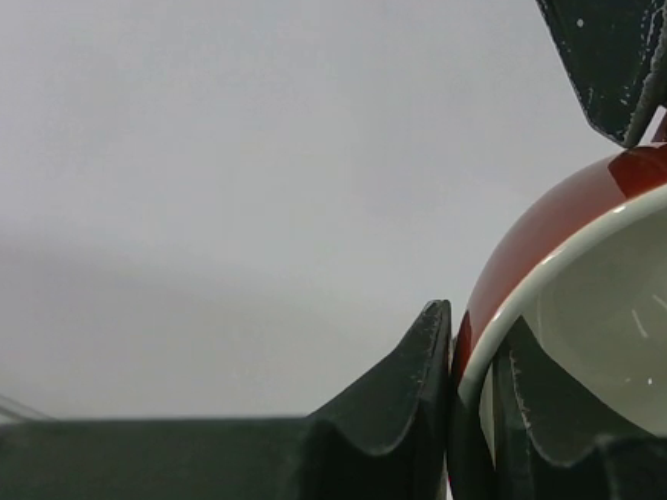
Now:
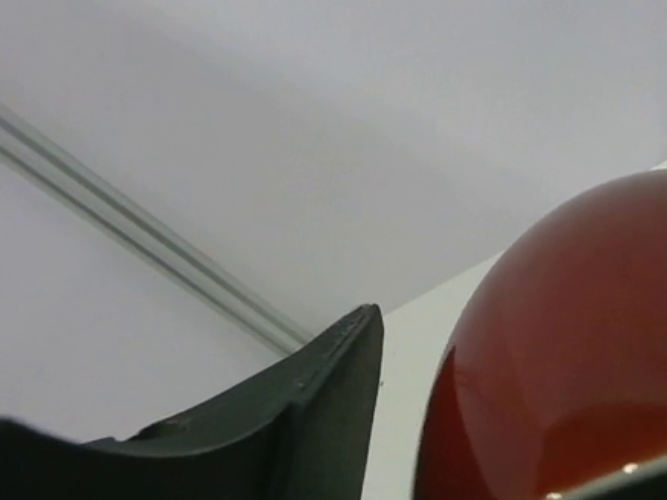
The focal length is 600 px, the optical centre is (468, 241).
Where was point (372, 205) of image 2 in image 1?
[292, 372]
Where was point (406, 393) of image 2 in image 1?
out of view
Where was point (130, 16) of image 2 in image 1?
[49, 257]
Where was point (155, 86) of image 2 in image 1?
[76, 312]
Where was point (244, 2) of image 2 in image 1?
[150, 226]
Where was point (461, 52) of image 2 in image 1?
[340, 228]
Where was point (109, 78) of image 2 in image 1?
[31, 315]
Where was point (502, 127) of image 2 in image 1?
[388, 279]
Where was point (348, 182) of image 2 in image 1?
[266, 357]
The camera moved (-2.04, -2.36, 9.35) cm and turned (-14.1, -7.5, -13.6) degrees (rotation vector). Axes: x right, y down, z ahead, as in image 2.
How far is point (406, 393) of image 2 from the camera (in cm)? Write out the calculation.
Match in image 1: out of view, so can't triangulate
Depth by eye ≈ 54.7 cm
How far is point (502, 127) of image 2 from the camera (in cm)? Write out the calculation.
Match in image 1: (388, 279)
Lens distortion: small
Without the rotation = (388, 279) rotated by (14.1, 7.5, 13.6) degrees = (477, 121)
Disparity in x = 477 - 502 = -25 px
Pixels from centre = 477 - 468 = 9 px
Depth = (focal length * move right - pixels from centre * move ahead) / disparity = (600 * (-2.04) - 9 * 9.35) / (-25) = (-1224 - 84.15) / (-25) = -1308.15 / (-25) = 52.3 cm
